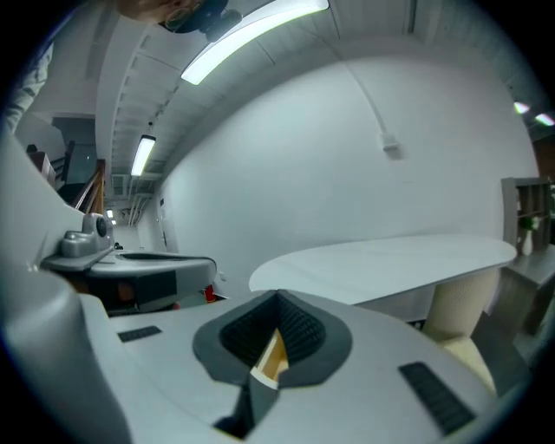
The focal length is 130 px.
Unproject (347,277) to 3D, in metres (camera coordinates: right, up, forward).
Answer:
(0.219, -0.175, 0.375)

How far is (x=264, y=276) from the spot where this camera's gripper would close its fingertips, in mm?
435

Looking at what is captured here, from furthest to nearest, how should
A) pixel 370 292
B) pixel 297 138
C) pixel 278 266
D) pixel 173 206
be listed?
pixel 173 206 > pixel 297 138 > pixel 278 266 > pixel 370 292

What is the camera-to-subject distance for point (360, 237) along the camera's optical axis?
722 mm

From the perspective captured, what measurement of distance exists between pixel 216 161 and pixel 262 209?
80.6 centimetres

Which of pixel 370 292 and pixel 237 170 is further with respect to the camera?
pixel 237 170

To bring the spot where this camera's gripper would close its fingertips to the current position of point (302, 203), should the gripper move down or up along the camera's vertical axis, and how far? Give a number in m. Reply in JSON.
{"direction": "up", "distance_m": 0.183}

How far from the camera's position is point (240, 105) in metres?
1.05

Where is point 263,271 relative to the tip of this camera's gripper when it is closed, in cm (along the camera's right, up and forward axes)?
(-6.2, -16.4, 44.6)

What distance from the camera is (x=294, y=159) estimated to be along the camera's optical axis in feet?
2.86

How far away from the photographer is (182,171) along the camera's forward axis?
1.68 meters

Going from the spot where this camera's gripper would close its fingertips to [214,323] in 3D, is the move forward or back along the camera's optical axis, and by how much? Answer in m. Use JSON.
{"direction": "back", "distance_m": 0.051}

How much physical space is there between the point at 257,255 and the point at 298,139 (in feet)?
3.22

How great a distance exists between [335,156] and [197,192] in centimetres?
158.2

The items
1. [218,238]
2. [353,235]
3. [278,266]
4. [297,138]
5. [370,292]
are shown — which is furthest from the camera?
[218,238]

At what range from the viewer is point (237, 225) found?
1.19 meters

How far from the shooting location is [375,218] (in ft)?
2.19

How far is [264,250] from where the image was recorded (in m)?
1.07

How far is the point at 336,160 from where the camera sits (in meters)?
0.74

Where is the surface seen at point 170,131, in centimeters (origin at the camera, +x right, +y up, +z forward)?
(-163.1, 137.0, 139.2)

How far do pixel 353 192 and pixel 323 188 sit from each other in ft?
0.62

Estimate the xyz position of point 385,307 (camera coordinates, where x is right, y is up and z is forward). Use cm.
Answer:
(26.2, -20.9, 23.5)

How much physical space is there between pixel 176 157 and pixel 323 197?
248.6 cm

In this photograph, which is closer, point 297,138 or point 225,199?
point 297,138

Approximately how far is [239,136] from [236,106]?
42.1 cm

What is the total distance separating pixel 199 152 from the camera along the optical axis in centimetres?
141.9

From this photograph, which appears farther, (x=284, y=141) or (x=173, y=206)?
(x=173, y=206)
